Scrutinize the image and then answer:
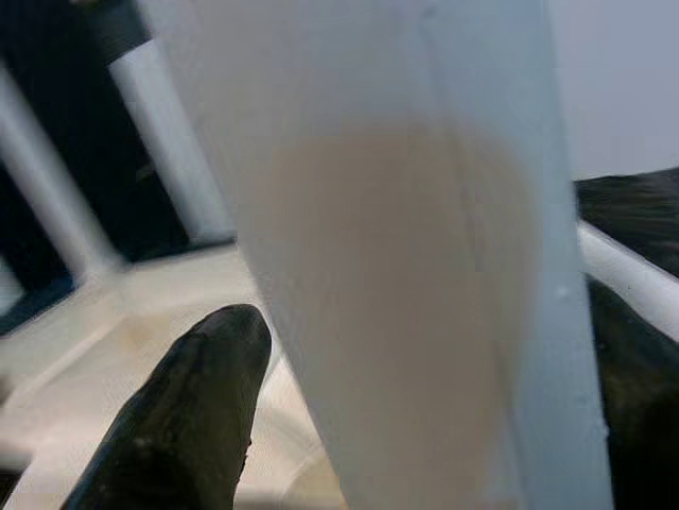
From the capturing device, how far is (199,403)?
64 millimetres

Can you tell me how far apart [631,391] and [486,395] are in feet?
0.069

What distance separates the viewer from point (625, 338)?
0.063m

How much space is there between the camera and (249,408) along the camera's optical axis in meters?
0.082

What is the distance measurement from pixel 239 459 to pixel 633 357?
0.212 ft

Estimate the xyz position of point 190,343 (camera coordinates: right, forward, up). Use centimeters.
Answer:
(-2.6, 7.4, -1.7)

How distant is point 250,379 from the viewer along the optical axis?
0.082 metres

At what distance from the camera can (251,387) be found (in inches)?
3.27

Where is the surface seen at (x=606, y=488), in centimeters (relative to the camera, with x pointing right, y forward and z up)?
(3.8, 6.1, -3.5)

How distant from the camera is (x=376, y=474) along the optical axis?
67 mm

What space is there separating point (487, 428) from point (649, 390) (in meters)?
0.022

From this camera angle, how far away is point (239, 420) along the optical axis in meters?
0.074

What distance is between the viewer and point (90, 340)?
446mm

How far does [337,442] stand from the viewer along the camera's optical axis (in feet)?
0.215

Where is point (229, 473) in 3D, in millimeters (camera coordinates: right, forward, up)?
(-18, 69, -37)
